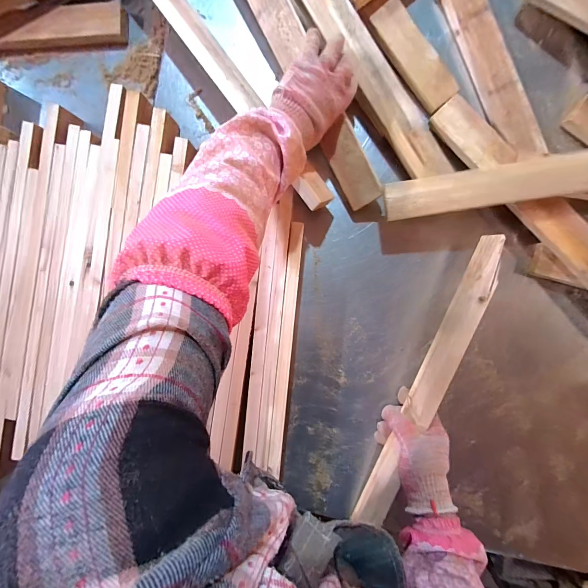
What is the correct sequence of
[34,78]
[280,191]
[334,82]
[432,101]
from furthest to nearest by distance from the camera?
1. [34,78]
2. [432,101]
3. [334,82]
4. [280,191]

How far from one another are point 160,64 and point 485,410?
0.760m

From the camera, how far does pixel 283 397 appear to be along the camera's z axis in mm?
442

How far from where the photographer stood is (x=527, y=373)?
0.476m

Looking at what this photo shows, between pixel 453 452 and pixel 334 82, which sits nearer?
pixel 334 82

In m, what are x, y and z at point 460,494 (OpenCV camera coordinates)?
(0.263, 0.316, 0.474)

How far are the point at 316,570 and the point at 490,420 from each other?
0.409 meters

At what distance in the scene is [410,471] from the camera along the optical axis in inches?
15.50

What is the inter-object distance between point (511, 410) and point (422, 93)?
518mm

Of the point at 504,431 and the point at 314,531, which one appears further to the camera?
the point at 504,431

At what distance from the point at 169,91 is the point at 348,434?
62.4cm

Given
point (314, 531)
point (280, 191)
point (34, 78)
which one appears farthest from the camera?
point (34, 78)

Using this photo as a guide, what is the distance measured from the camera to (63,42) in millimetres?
500

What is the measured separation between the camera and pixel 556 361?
46.8 cm

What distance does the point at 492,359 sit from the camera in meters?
0.482

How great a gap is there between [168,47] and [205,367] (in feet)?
1.747

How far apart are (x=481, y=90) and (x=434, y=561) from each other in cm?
64.5

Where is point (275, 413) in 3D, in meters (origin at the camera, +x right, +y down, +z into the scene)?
(-0.028, 0.176, 0.442)

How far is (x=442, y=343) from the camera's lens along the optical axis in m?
0.426

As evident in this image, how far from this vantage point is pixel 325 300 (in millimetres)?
488

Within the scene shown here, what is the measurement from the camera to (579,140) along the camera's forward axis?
1.501ft

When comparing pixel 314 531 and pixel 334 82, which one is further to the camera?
pixel 334 82

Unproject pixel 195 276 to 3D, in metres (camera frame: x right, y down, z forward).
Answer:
(-0.072, -0.013, 0.221)
